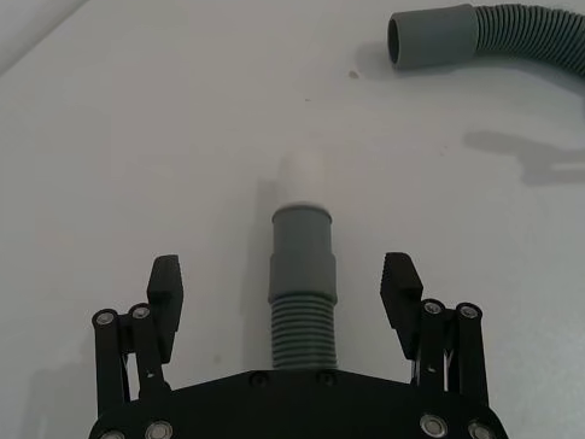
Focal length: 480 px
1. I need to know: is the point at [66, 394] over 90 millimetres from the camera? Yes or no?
yes
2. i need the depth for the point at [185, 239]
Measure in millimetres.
214 millimetres
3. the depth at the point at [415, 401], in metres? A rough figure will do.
0.10 metres
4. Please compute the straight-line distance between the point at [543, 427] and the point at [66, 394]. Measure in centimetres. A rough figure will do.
18 centimetres
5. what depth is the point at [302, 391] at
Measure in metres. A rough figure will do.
0.10 metres
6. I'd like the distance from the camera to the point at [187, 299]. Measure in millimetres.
202 millimetres
